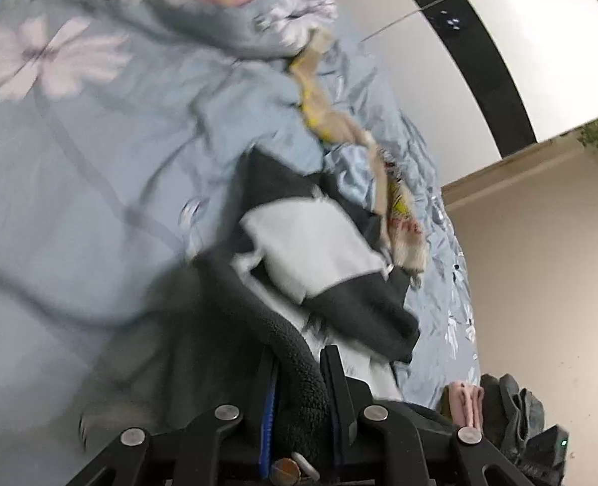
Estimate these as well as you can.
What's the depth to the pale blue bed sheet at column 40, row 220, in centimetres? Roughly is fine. 19 cm
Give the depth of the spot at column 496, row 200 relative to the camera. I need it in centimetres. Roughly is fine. 291 cm
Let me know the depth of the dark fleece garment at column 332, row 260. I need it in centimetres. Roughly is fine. 41 cm
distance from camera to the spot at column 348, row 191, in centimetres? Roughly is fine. 59 cm
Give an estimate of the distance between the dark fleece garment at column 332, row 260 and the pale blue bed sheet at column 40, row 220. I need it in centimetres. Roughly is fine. 34 cm
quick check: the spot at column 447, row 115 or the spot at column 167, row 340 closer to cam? the spot at column 167, row 340
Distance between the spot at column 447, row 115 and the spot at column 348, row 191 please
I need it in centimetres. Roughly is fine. 137 cm
